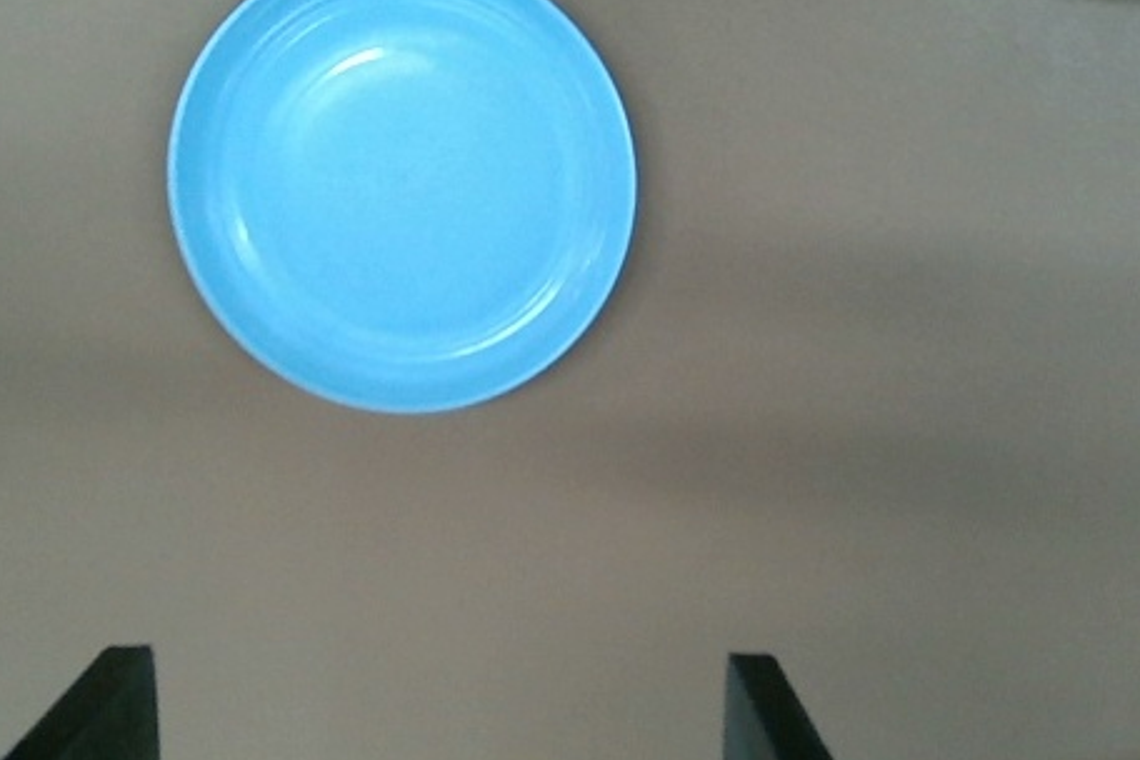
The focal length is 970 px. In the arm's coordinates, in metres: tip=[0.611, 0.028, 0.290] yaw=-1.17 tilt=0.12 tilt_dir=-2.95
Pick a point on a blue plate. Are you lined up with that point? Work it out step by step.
Blue plate: at (403, 156)
Where the gripper would land: (499, 310)
Offset right in the picture ≈ -0.041 m
Offset up in the picture ≈ 0.070 m
Picture right, in the arm's axes = (cos(yaw), sin(yaw)) = (cos(-1.17), sin(-1.17)) = (0.390, -0.921)
Picture up, in the arm's axes = (-sin(yaw), cos(yaw)) = (0.921, 0.390)
Move = offset right × picture right + offset up × picture up = -0.041 × (0.390, -0.921) + 0.070 × (0.921, 0.390) = (0.048, 0.065) m
Target = tip + move = (0.611, 0.028) + (0.048, 0.065) = (0.659, 0.093) m
Distance to move = √(0.048² + 0.065²) = 0.081 m
Lined up (within 0.02 m)? 0.081 ≥ 0.02, so no
